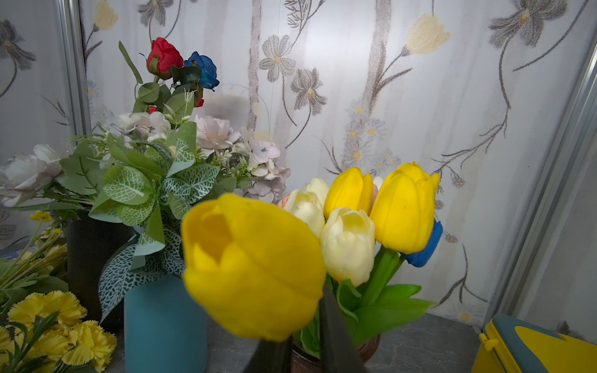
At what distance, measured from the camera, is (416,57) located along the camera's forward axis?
45.0cm

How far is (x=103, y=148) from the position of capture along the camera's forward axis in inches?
10.38

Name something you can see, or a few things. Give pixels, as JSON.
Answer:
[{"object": "lowest yellow tulip", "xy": [252, 268]}]

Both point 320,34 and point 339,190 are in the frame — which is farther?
point 320,34

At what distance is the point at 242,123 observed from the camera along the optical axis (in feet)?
1.864

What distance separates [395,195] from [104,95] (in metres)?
0.871

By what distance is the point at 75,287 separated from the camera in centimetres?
33.0

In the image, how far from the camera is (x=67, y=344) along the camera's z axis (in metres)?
0.294

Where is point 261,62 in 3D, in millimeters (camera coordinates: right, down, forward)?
(-103, -279, 528)

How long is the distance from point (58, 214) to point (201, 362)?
9.85 inches

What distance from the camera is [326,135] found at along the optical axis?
1.721 ft

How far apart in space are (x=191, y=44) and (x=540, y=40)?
0.763 metres

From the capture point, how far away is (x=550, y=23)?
38.4 centimetres

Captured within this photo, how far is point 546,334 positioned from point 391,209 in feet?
1.215

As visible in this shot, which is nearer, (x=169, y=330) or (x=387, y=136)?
(x=169, y=330)

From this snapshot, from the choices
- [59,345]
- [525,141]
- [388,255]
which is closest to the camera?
[388,255]

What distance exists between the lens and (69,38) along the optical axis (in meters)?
0.588

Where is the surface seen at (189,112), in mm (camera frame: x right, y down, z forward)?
(-208, -119, 386)
